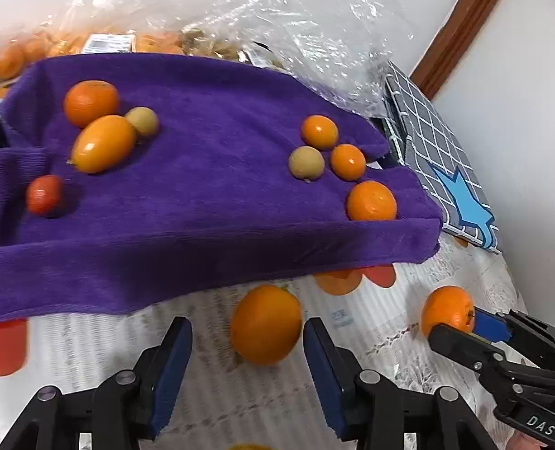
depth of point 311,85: 28.3 centimetres.
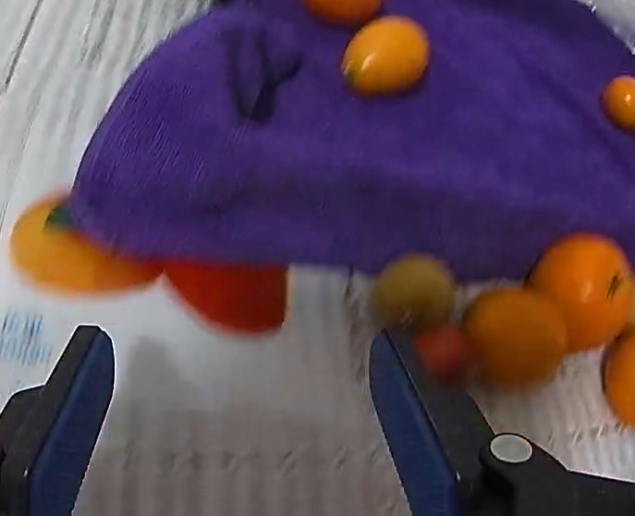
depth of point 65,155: 16.8 centimetres.
